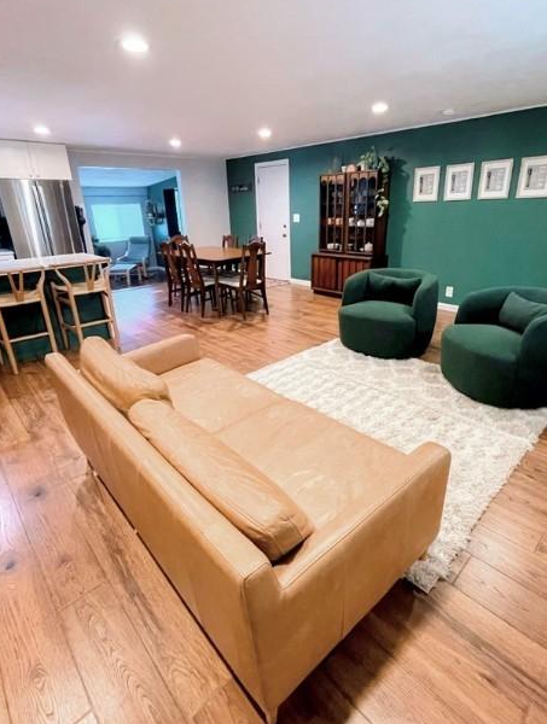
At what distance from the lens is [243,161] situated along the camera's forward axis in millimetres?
7521

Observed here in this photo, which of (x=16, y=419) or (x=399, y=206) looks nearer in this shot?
(x=16, y=419)

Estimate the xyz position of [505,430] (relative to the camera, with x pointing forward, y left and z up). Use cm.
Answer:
(248, -156, -45)

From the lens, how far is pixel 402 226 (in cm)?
541

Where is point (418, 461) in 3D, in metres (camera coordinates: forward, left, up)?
(1.33, -0.52, -0.35)

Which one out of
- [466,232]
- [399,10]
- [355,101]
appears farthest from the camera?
[466,232]

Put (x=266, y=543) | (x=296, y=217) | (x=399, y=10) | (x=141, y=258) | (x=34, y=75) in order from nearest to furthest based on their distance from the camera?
1. (x=266, y=543)
2. (x=399, y=10)
3. (x=34, y=75)
4. (x=296, y=217)
5. (x=141, y=258)

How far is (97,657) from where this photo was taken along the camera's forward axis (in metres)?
1.38

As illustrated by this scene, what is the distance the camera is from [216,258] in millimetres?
4973

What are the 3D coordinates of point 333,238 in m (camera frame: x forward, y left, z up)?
(6.09, -1.01, 2.08)

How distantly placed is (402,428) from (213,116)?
3914 millimetres

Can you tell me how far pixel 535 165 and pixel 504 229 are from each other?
73cm

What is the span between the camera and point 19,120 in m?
4.08

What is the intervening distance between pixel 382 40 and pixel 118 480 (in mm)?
2929

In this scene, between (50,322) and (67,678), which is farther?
(50,322)

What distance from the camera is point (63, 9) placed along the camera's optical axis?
1.86 m

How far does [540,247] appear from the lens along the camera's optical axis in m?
4.27

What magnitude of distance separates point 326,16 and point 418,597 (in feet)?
9.55

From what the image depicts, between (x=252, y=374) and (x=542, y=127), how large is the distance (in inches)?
166

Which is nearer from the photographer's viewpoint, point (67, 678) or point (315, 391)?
point (67, 678)

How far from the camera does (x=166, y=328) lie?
195 inches

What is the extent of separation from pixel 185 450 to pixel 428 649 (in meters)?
1.12

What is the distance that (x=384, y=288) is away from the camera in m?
3.91
